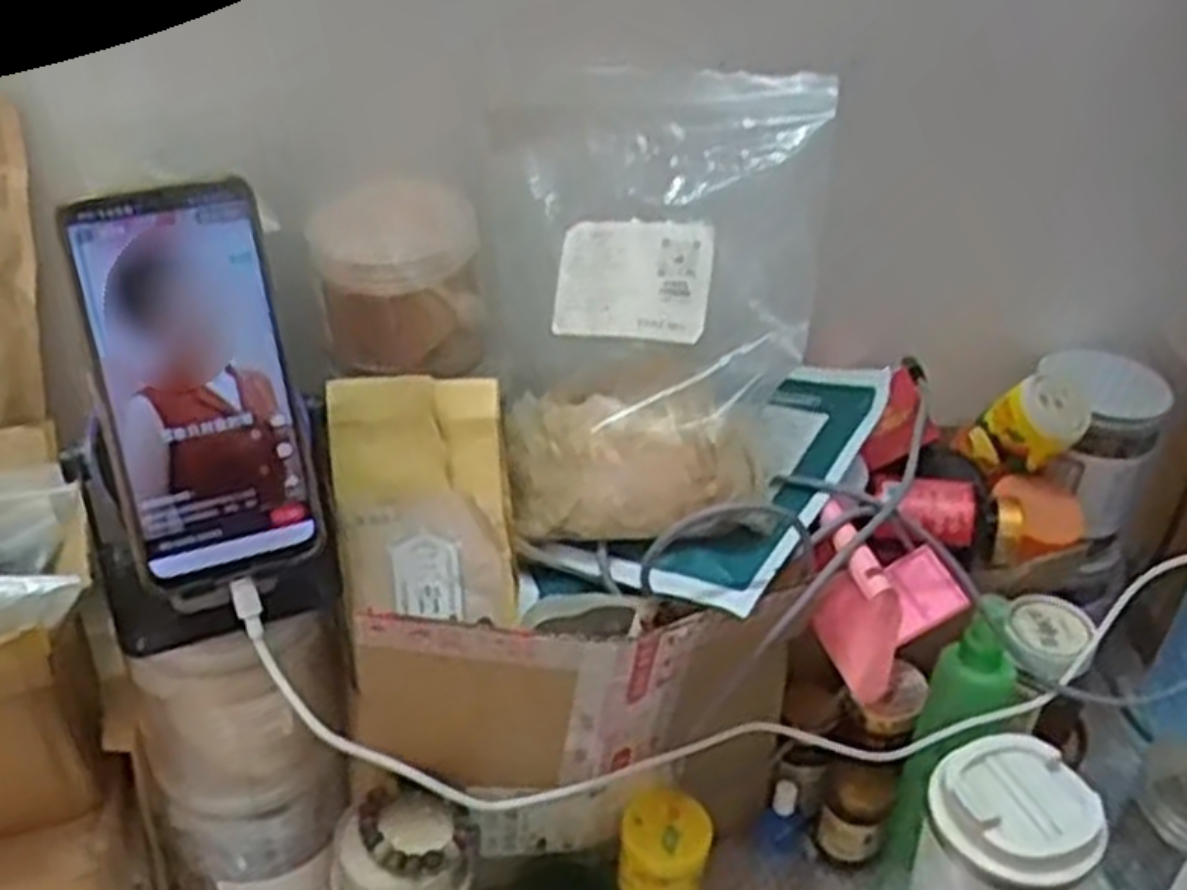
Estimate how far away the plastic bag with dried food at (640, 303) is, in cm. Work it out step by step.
Opposite edges: (649, 69), (649, 539)
True size parallel to the image plane ≈ 24.4 cm
Apparent size = 539 − 69 = 470 px
Focal length ≈ 1190 px
Distance = focal length × true size / apparent size = 1190 × 24.4 / 470 = 61.8 cm
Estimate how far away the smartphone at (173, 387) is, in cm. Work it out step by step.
Opposite edges: (146, 188), (238, 576)
True size parallel to the image plane ≈ 16.8 cm
Apparent size = √((238 − 146)² + (576 − 188)²) = 399 px
Distance = focal length × true size / apparent size = 1190 × 16.8 / 399 = 50.1 cm
